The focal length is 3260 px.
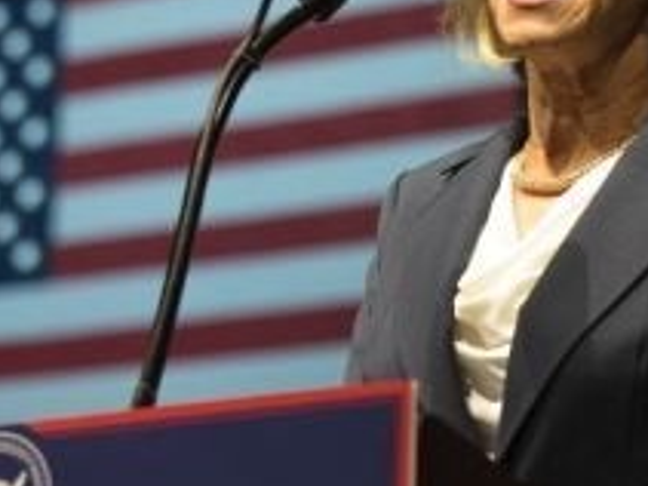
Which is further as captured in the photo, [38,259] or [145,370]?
[38,259]

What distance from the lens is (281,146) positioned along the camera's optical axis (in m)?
4.79

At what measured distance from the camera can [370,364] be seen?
2.57m

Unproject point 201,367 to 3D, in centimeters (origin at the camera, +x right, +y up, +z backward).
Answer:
(-18, -18, -481)

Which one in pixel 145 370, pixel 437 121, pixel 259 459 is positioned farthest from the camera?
pixel 437 121

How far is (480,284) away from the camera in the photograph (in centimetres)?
251

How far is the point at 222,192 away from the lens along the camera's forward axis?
486 centimetres

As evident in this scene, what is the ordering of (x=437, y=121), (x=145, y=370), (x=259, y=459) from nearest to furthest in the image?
(x=259, y=459), (x=145, y=370), (x=437, y=121)

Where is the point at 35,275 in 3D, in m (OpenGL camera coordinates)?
(-0.45, -0.05, -5.10)

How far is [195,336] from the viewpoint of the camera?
483cm

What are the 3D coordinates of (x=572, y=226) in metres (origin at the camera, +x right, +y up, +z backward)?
(0.19, 0.01, -2.49)

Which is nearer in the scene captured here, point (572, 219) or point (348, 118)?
point (572, 219)

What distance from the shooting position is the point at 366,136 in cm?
472

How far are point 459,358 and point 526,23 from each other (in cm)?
27

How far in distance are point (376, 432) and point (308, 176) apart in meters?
2.92

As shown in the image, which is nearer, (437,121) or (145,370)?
(145,370)

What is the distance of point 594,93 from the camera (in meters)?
2.61

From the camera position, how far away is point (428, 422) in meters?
1.85

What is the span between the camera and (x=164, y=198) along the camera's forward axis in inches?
195

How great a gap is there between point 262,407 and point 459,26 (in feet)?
2.94

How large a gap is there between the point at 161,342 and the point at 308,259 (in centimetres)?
251

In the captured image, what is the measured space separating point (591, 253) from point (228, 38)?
247 centimetres

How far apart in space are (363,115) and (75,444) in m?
2.78
